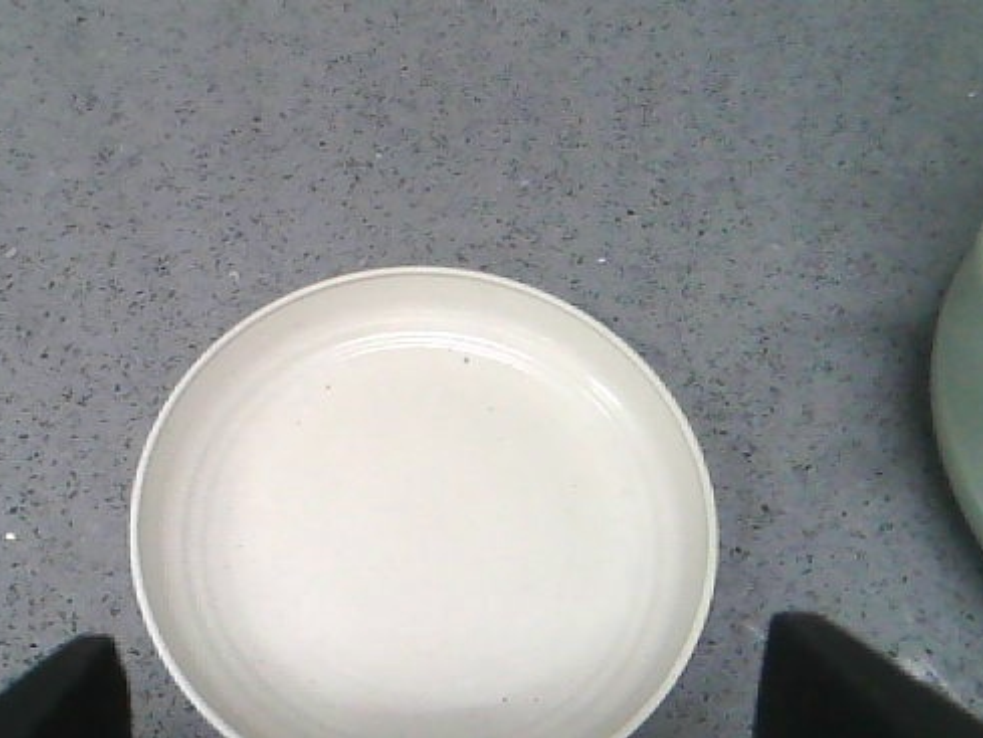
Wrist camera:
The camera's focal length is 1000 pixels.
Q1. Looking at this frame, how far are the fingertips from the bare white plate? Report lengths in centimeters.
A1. 22.5

